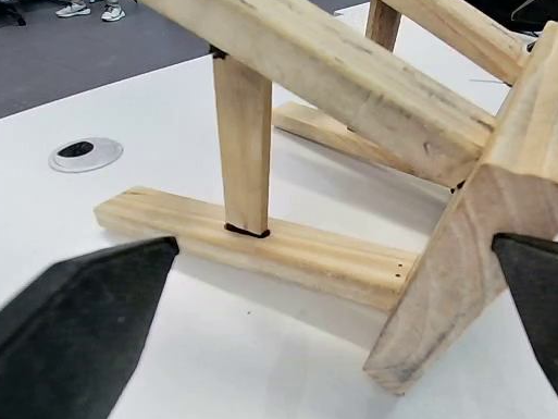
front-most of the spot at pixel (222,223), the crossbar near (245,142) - The crossbar near (245,142).
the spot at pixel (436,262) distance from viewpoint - 10.8 centimeters.
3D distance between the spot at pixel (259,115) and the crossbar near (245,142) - 1.8 centimeters.
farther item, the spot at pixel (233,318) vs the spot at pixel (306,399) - The spot at pixel (233,318).
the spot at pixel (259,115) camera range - 17.5 centimeters.
